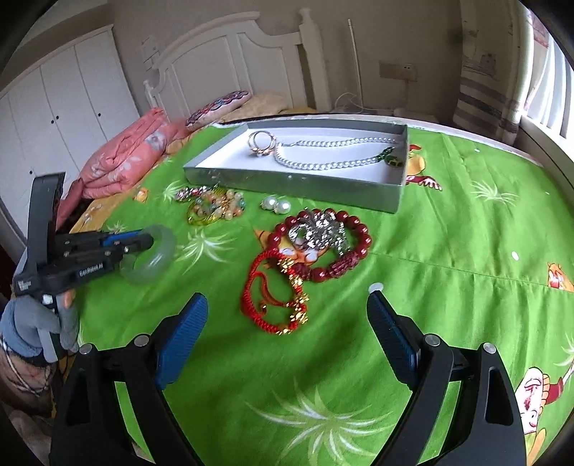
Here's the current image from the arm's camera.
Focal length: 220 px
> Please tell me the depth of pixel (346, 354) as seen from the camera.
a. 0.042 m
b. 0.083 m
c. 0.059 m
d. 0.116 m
d
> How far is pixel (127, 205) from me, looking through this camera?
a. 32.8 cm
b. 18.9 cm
a
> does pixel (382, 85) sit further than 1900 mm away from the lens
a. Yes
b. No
b
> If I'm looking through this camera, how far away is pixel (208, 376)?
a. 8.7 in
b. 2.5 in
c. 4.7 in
c
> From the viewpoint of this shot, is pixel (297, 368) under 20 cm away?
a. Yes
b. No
a
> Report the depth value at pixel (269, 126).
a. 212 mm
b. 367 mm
b
